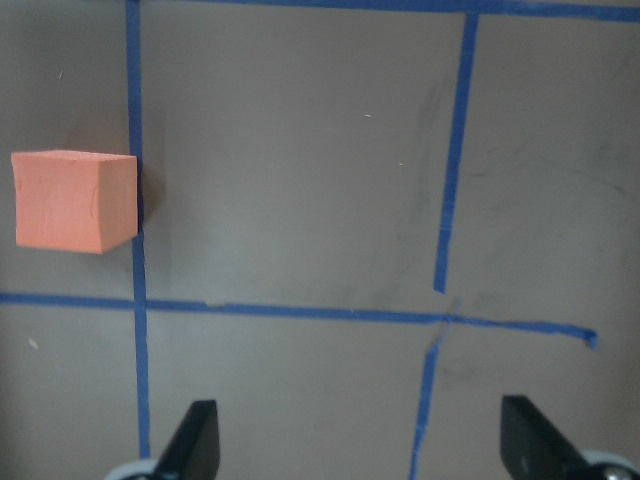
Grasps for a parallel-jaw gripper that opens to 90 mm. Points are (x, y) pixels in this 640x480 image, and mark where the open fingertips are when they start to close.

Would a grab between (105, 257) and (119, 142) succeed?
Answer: Yes

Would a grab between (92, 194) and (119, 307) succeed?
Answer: No

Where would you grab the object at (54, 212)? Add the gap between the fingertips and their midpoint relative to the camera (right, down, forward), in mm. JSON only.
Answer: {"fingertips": [[59, 253], [81, 135]], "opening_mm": 89, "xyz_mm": [-179, -32, 331]}

